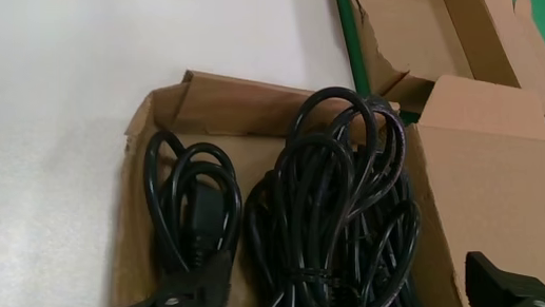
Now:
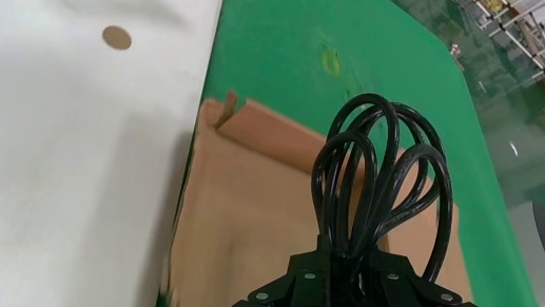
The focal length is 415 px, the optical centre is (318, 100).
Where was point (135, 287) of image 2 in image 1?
[329, 27]
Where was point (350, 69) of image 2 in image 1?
out of view
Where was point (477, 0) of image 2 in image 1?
out of view
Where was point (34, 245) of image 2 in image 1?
[267, 2]
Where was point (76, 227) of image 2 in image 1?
out of view
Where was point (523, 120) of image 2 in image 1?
out of view
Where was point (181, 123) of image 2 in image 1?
out of view
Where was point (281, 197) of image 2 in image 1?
out of view
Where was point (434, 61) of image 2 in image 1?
out of view
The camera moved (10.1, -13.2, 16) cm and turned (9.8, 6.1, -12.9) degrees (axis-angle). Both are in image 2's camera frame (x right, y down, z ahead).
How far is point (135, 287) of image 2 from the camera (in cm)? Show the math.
Match in image 1: (329, 27)
Lens distortion: small
With the camera's turn undone = (329, 27) rotated by (-9.8, -6.1, 12.9) degrees = (293, 97)
Shift in y = 97 − 287 = -190 px
Pixels from centre = 97 − 100 = -3 px
Depth = (focal length × move down − pixels from centre × move ahead) / shift = (415 × (-13.2) − (-3) × 16) / (-190) = (-5478 − (-48)) / (-190) = -5430 / (-190) = 28.6 cm
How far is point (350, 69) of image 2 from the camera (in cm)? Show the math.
Match in image 1: out of view, so can't triangulate
Depth by eye ≈ 61.9 cm
